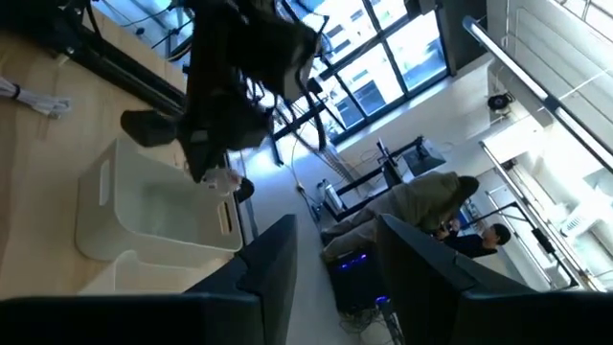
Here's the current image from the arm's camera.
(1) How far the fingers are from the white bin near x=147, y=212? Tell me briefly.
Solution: About 410 mm straight-line.
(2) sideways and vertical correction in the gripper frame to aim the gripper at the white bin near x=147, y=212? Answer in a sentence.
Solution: Move 243 mm to the left and 149 mm down.
